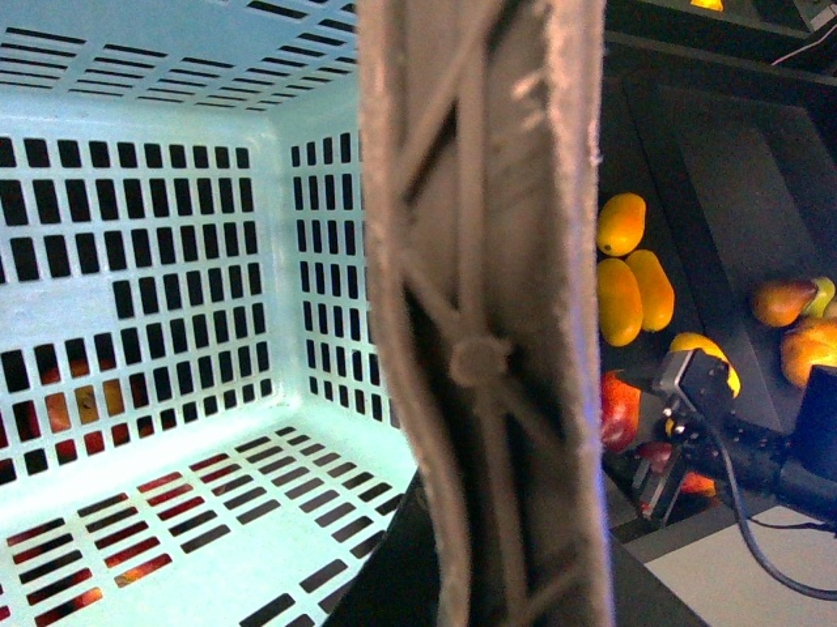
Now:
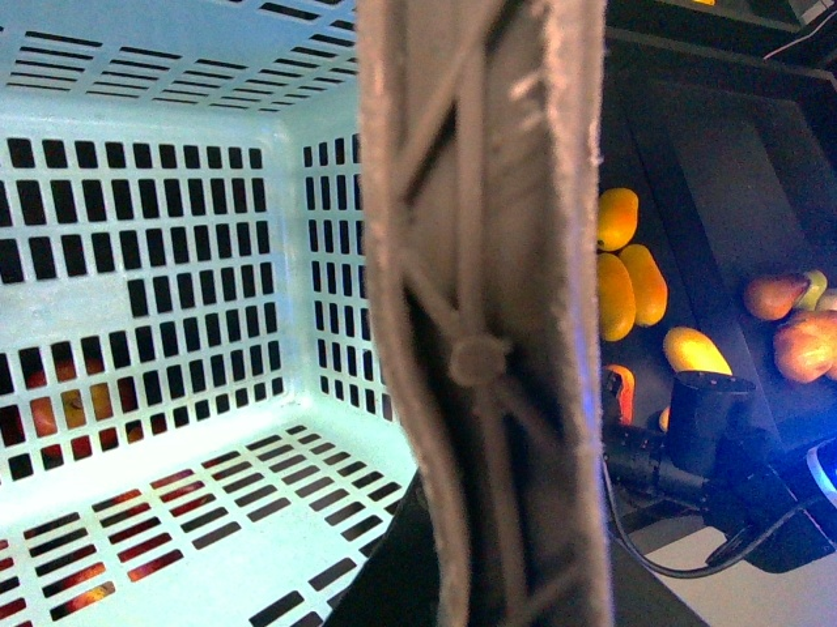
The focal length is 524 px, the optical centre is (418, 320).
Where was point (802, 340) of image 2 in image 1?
[809, 347]
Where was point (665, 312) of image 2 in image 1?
[671, 318]
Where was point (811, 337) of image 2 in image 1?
[819, 344]
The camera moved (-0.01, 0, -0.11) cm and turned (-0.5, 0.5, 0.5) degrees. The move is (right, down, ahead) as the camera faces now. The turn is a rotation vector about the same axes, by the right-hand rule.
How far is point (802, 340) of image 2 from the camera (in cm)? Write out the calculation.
Same point in image 1: (809, 347)
Lens distortion: small
Without the rotation = (809, 347) rotated by (0.5, -0.5, -0.5) degrees = (802, 339)
Parallax in y = 339 - 340 = -1 px, too small to triangulate
Depth by eye ≈ 77.5 cm
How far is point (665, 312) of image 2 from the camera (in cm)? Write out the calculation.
Same point in image 1: (671, 318)
Lens distortion: small
Without the rotation = (671, 318) rotated by (0.5, -0.5, -0.5) degrees = (665, 311)
Parallax in y = 311 - 312 = -1 px, too small to triangulate
Depth by eye ≈ 74.3 cm
